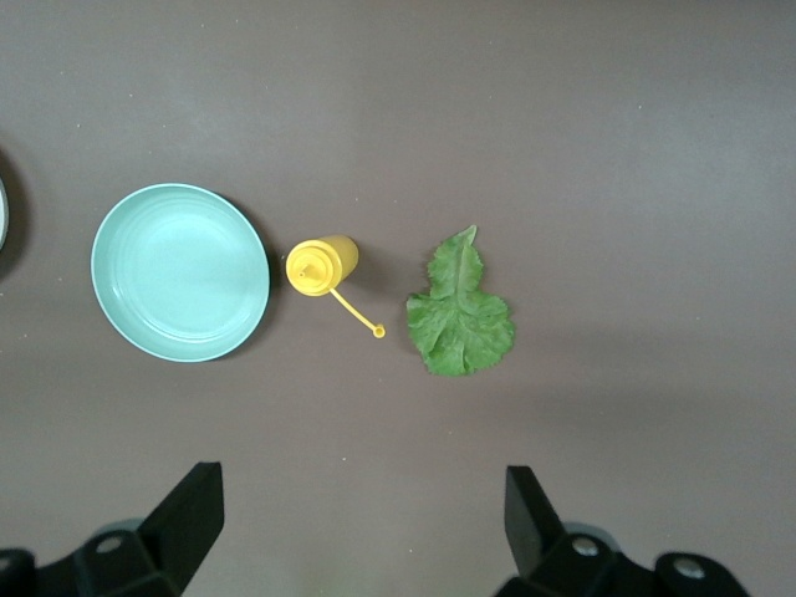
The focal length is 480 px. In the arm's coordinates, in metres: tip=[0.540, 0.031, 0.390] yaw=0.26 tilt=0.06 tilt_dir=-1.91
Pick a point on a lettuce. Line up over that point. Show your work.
Lettuce: pixel (460, 310)
Where the gripper would land: (399, 297)
Error right in the image ≈ 0.069 m
Error up in the image ≈ -0.013 m
Image right, in the arm's axes = (cos(yaw), sin(yaw)) = (cos(0.26), sin(0.26)) = (0.966, 0.257)
Image up, in the arm's axes = (-sin(yaw), cos(yaw)) = (-0.257, 0.966)
Move = error right × image right + error up × image up = 0.069 × (0.966, 0.257) + (-0.013) × (-0.257, 0.966) = (0.070, 0.005) m
Goal = tip + move = (0.540, 0.031) + (0.070, 0.005) = (0.610, 0.036) m
Length of the move = √(0.070² + 0.005²) = 0.070 m
Lined up before the move (within 0.02 m)? 0.070 ≥ 0.02, so no
